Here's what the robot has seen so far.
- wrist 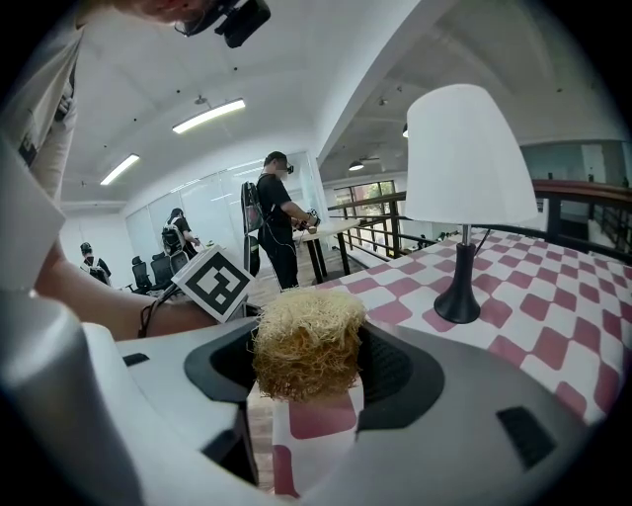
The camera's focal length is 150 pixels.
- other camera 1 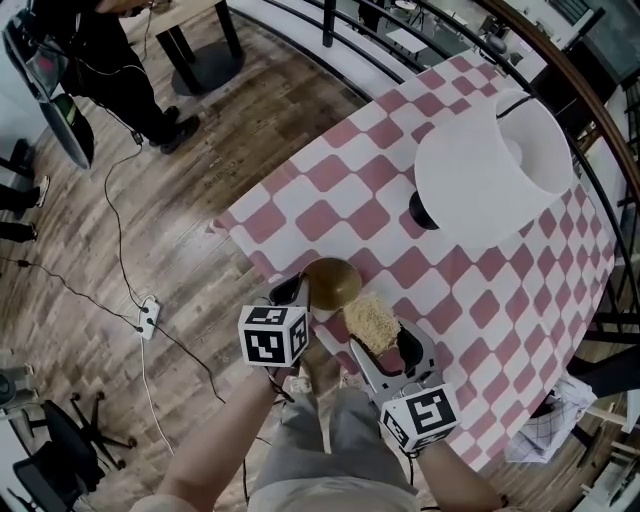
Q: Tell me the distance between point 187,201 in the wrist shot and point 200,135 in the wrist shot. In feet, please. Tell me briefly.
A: ~5.1 ft
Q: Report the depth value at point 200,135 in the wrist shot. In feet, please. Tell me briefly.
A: Around 7.9 ft.
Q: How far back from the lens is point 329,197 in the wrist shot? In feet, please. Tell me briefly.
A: Point 329,197 in the wrist shot sits about 20.5 ft away.
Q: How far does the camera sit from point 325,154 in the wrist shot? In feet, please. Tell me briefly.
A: I'd estimate 9.5 ft.
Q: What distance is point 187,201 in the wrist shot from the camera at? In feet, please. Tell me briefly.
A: I'd estimate 9.2 ft.
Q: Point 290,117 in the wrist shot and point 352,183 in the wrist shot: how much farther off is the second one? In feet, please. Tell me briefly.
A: Depth difference is 11.1 ft.
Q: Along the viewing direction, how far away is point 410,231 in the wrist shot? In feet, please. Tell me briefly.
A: 20.4 ft.
